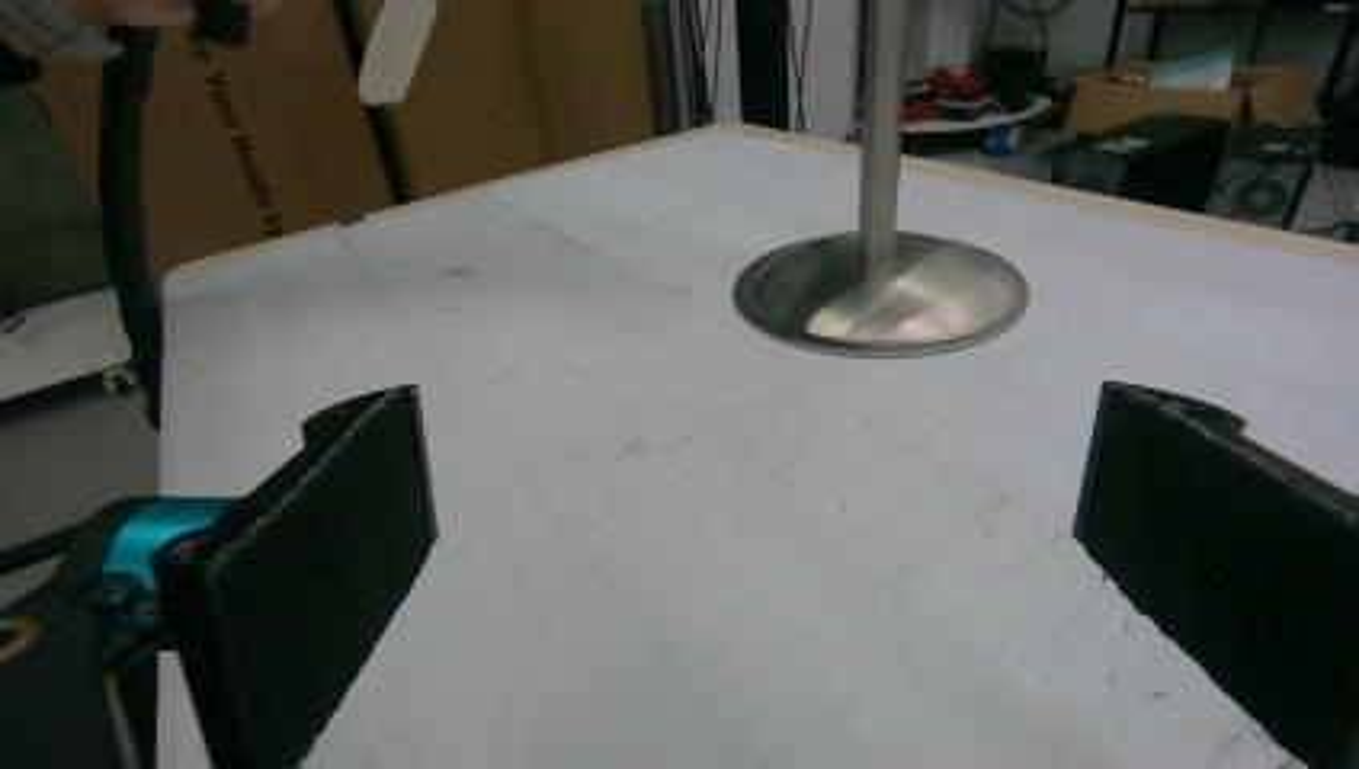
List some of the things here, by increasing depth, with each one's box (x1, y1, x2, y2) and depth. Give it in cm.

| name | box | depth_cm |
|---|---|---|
| metal stand | [734, 0, 1029, 356] | 33.9 |
| brown cardboard box | [38, 3, 391, 279] | 149.1 |
| brown cardboard box | [381, 0, 654, 199] | 159.9 |
| brown cardboard box | [1064, 61, 1321, 138] | 224.7 |

